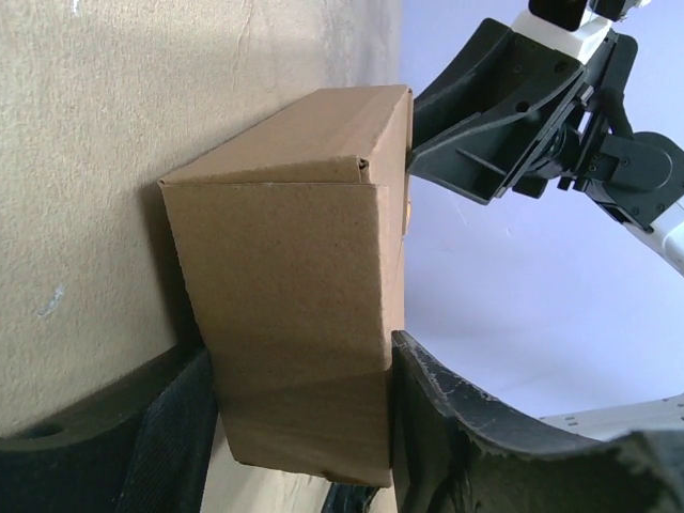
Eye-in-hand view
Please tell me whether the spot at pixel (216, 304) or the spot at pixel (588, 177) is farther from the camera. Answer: the spot at pixel (588, 177)
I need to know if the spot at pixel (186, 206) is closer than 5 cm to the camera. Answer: no
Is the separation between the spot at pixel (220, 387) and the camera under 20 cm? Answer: yes
